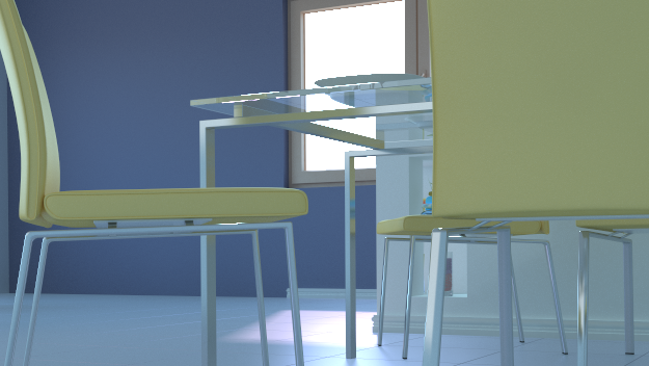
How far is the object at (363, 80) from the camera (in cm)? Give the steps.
Endpoints: (318, 79), (421, 79)
Real span ≈ 20.3 cm
Span in the image = 421 - 318 = 103 px
Focal length ≈ 920 px
Depth = focal length · real span / span in the image = 920 · 20.3 / 103 = 181.3 cm
